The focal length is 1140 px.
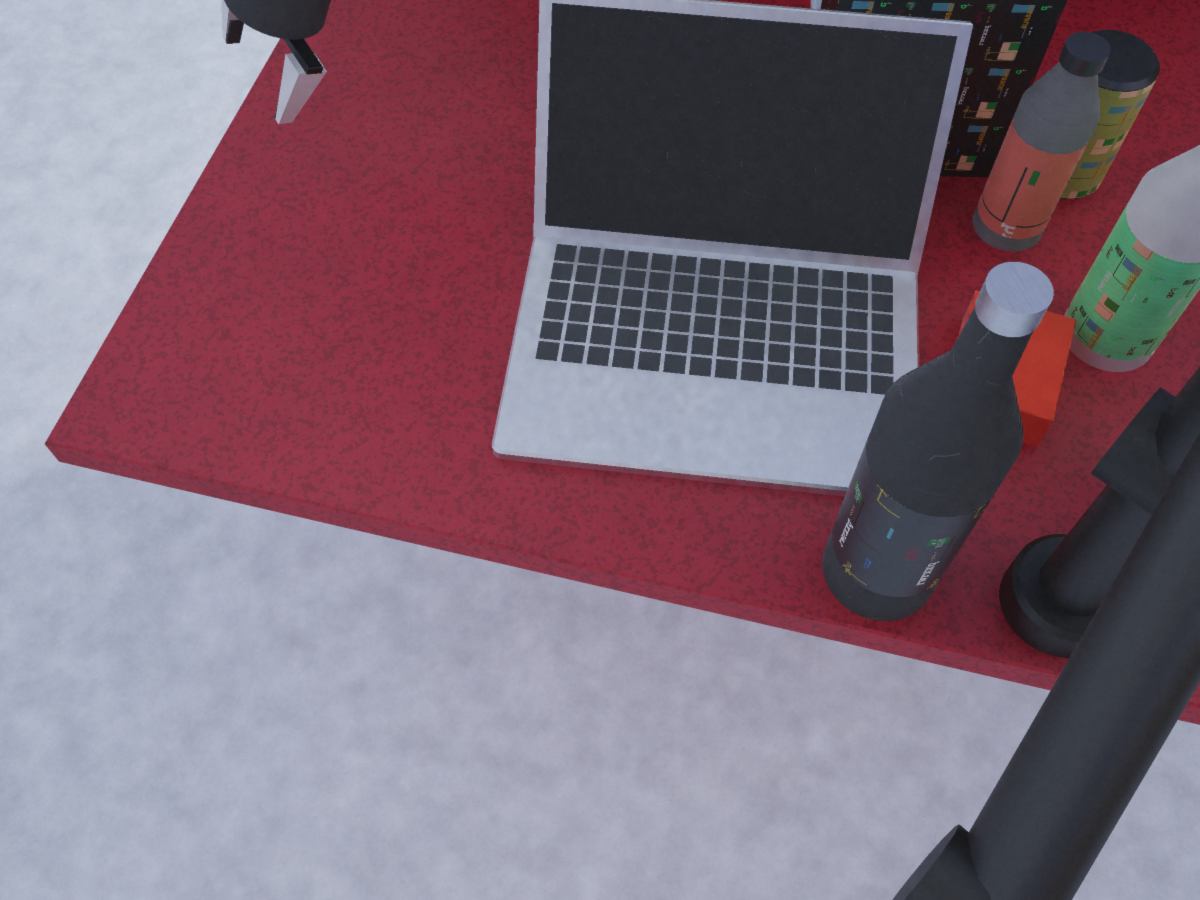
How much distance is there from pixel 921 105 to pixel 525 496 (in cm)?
39.9

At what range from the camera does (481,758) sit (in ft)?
5.14

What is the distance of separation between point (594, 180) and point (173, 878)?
3.699 ft

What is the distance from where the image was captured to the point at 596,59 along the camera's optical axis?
0.83 meters

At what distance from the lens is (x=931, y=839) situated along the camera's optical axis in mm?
1511

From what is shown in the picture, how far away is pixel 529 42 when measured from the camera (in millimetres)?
1036

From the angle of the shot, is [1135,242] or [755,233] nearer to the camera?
[1135,242]

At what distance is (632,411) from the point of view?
819 mm

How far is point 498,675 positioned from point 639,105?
3.252ft

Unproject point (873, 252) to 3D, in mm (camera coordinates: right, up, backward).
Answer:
(212, 153, -879)

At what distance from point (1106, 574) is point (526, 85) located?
2.090ft

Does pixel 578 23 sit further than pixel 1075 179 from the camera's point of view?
No

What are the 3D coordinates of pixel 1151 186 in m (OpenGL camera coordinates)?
(0.358, 0.171, -0.737)

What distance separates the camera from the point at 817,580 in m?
0.77

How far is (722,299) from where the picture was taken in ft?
2.85

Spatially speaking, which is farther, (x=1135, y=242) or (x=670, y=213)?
(x=670, y=213)

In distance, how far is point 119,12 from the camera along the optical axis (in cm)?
235.3
